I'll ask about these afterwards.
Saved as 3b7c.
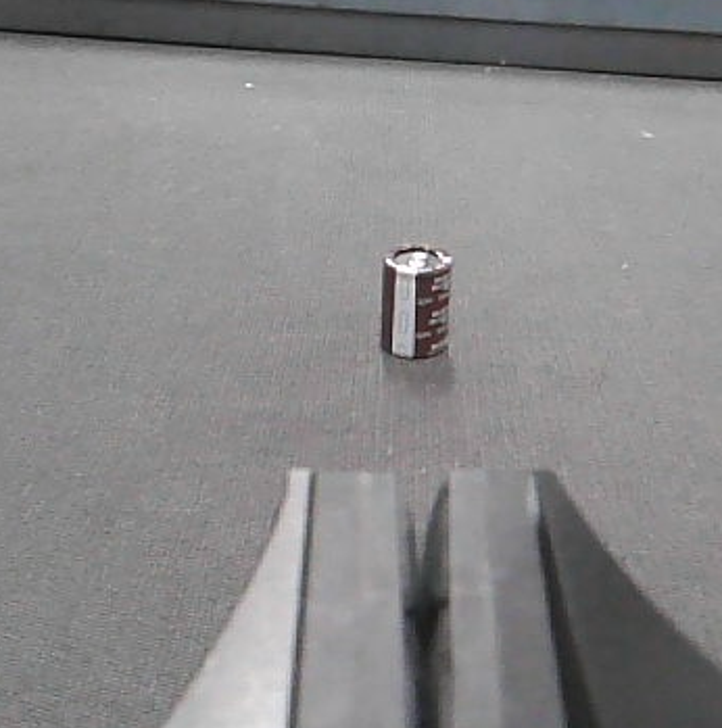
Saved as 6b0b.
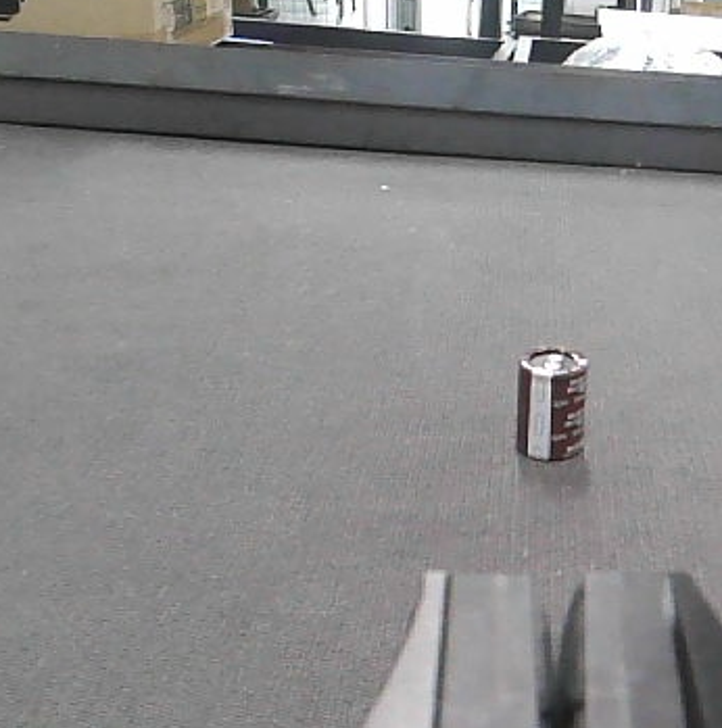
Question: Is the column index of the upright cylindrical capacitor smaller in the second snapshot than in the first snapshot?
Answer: No.

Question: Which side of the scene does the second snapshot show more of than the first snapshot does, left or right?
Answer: Left.

